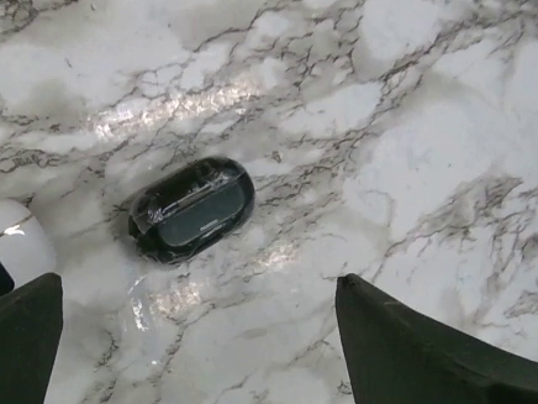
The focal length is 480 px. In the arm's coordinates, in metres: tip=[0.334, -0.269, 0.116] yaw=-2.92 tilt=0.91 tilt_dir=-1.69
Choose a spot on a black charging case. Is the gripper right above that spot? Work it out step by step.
Black charging case: at (190, 208)
Spot straight below the gripper: (127, 254)
Gap right in the picture ≈ 0.024 m
Gap up in the picture ≈ 0.023 m
Picture right, in the arm's axes = (cos(yaw), sin(yaw)) = (cos(-2.92), sin(-2.92)) = (-0.976, -0.220)
Picture up, in the arm's axes = (-sin(yaw), cos(yaw)) = (0.220, -0.976)
Move = gap right * picture right + gap up * picture up = 0.024 * (-0.976, -0.220) + 0.023 * (0.220, -0.976) = (-0.018, -0.028) m
Goal = tip + move = (0.334, -0.269) + (-0.018, -0.028) = (0.316, -0.297) m
Distance to move = sqrt((-0.018)^2 + (-0.028)^2) = 0.033 m
Lined up (within 0.02 m)? 0.033 >= 0.02, so no
